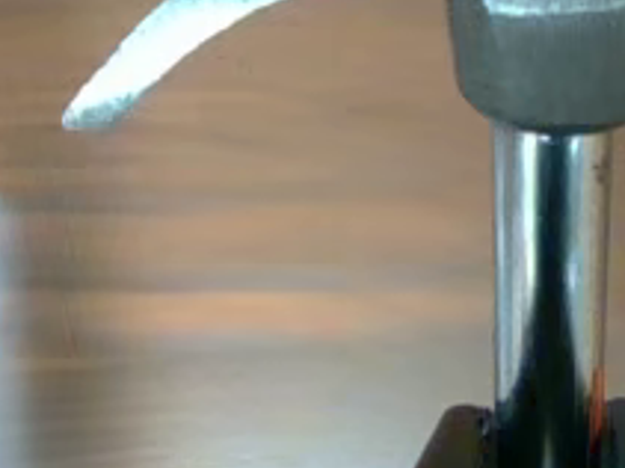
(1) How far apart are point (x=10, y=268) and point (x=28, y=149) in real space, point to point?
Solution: About 3.9 cm, straight-line.
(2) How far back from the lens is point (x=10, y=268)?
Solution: The depth is 34.6 cm.
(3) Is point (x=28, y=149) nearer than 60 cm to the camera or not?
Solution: Yep.
